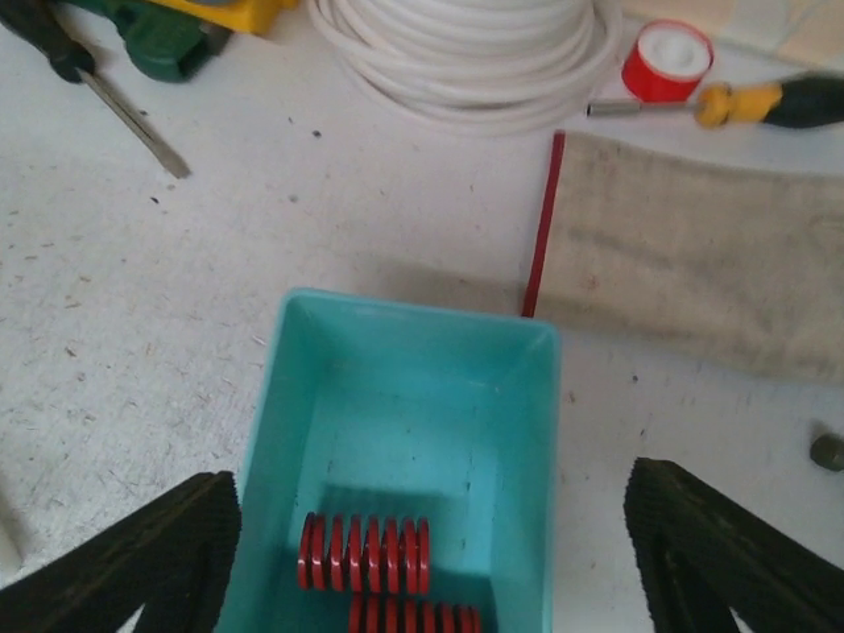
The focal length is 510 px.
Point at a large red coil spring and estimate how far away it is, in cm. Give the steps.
Position in the image: (391, 561)
Endpoints: (300, 551), (429, 557)
Span in the image = sqrt((429 - 300)^2 + (557 - 551)^2) = 129 px
Real span: about 5.0 cm
Distance from the camera = focal length * real span / span in the image = 510 * 5.0 / 129 = 19.8 cm
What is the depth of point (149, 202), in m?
0.29
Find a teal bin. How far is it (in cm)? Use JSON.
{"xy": [414, 412], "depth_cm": 25.0}
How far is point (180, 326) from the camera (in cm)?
26.0
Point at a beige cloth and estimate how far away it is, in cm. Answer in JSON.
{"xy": [714, 263], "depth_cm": 27.3}
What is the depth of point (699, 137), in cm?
32.9
